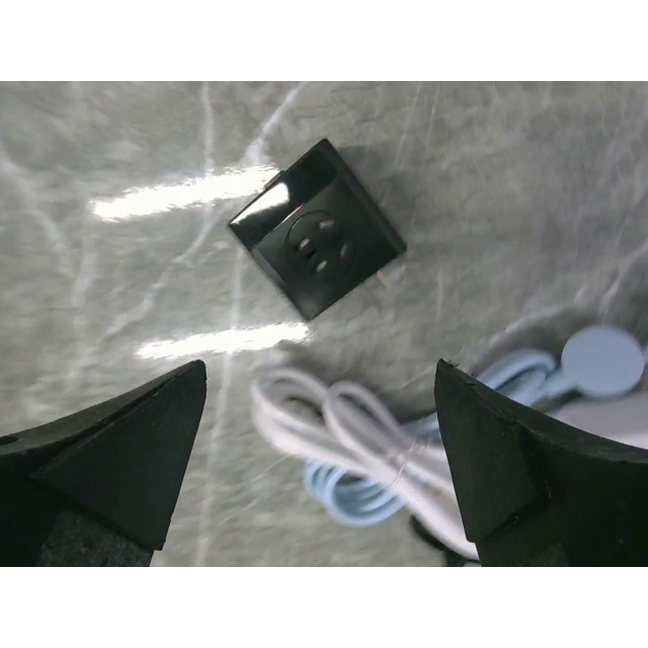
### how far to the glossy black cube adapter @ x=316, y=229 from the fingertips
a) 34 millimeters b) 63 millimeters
b)

